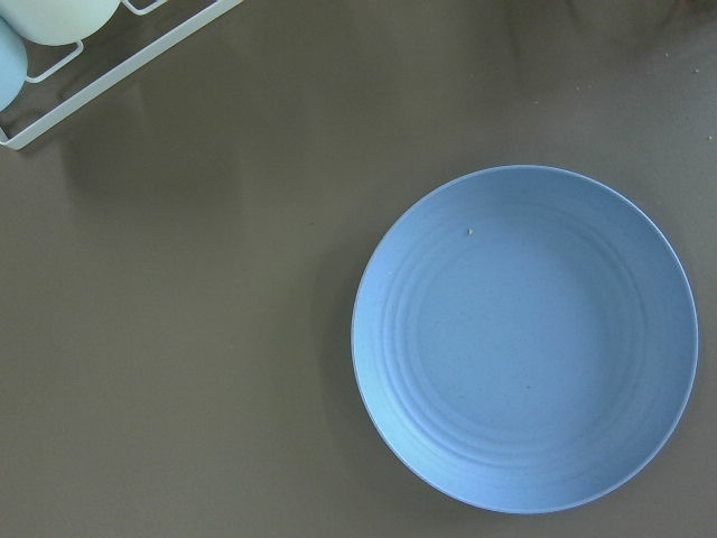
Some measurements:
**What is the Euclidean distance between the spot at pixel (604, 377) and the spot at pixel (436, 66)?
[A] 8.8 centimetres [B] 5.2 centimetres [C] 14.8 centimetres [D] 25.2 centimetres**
[D]

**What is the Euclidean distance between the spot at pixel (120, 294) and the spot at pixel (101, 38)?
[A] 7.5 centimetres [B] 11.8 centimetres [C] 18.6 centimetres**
[C]

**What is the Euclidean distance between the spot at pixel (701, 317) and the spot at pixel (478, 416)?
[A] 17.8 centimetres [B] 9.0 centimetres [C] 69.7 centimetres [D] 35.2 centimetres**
[A]

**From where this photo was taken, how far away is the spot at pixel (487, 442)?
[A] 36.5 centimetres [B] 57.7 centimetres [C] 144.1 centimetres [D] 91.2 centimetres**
[A]

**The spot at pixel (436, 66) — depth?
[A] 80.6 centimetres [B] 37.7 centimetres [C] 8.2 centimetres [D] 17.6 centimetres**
[B]

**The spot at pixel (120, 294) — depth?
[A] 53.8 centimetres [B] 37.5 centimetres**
[B]

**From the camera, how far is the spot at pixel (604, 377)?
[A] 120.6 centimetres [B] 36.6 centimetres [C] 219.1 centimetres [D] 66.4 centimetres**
[B]

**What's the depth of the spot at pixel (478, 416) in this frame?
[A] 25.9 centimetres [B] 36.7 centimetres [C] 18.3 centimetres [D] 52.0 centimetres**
[B]

